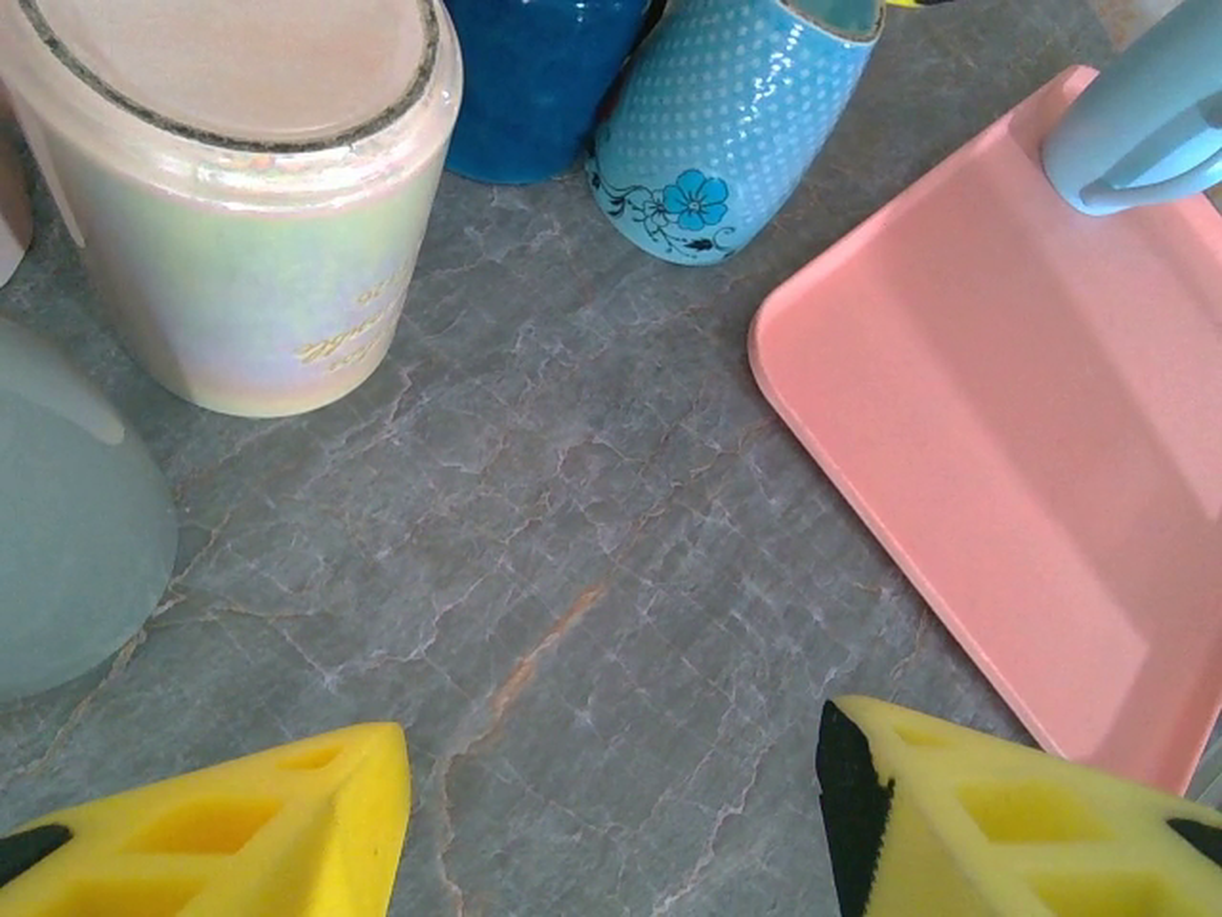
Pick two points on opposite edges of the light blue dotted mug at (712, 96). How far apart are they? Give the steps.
Actual size: about 7.2 cm
Endpoints: (638, 56), (815, 153)
Apparent size = sqrt((815 - 638)^2 + (153 - 56)^2) = 202 px
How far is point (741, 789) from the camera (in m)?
0.252
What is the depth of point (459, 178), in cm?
28.4
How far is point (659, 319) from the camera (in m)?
0.298
